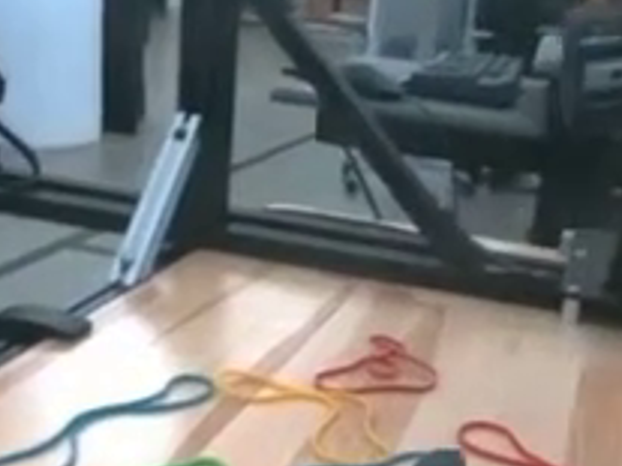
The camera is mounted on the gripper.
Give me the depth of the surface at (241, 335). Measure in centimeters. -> 64.6 centimeters
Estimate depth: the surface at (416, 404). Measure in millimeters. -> 562 millimeters
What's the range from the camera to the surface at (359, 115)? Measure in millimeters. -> 781 millimeters
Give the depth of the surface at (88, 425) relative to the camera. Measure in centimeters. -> 51.4 centimeters
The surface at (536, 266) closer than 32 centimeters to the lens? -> no
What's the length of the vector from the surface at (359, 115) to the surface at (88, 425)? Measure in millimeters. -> 361 millimeters
